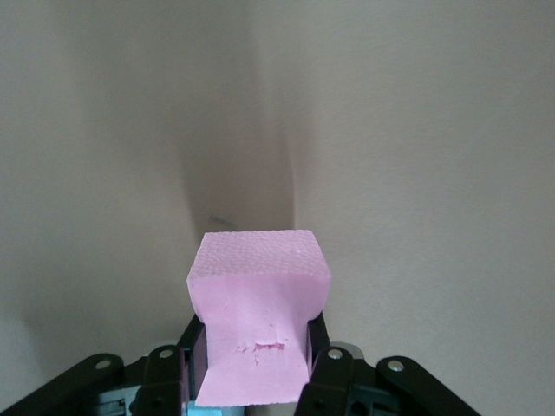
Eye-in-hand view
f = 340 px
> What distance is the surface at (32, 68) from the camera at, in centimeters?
21.2
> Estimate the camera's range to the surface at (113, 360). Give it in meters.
0.110
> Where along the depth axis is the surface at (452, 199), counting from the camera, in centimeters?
21.8
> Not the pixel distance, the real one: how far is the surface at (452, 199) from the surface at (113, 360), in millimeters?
207
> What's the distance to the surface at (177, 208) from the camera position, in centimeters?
23.2
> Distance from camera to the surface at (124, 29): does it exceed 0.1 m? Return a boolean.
True
